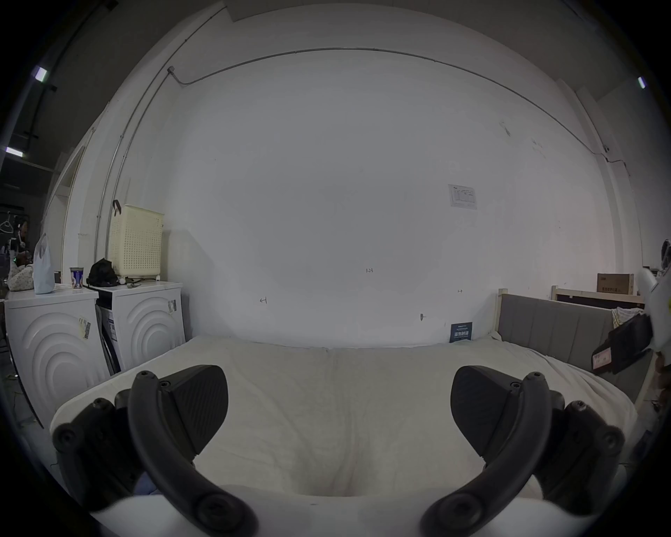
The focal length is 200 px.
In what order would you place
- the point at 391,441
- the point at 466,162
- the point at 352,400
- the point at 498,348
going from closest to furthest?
the point at 391,441, the point at 352,400, the point at 498,348, the point at 466,162

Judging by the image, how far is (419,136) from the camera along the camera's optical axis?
3.749 feet

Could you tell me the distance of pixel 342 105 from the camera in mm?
1160

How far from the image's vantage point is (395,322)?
1.144 metres

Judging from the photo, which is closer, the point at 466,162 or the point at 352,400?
the point at 352,400

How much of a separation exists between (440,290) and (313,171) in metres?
1.100

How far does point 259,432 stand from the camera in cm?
39.7

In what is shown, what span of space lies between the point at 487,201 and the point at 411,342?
1.143 m

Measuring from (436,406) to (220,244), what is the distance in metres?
1.450

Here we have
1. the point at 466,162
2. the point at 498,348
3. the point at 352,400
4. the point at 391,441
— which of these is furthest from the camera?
the point at 466,162

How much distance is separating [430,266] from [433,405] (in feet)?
2.699

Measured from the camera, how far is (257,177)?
46.56 inches

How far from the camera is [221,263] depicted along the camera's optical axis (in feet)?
3.907

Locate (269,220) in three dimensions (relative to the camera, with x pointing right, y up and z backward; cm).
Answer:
(-41.2, 30.8, -117.8)

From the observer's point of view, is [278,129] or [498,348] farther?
[278,129]

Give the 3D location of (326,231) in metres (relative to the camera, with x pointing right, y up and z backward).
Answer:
(-0.057, 0.221, -1.165)

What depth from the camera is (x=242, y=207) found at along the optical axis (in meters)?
1.186

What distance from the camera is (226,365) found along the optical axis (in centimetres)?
74.5

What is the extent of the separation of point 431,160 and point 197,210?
5.602ft

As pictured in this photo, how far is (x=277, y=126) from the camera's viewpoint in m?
1.177

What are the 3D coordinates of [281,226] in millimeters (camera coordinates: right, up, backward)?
(-336, 266, -1175)

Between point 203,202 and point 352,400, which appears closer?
point 352,400

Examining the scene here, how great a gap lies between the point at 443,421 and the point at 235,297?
1265 millimetres
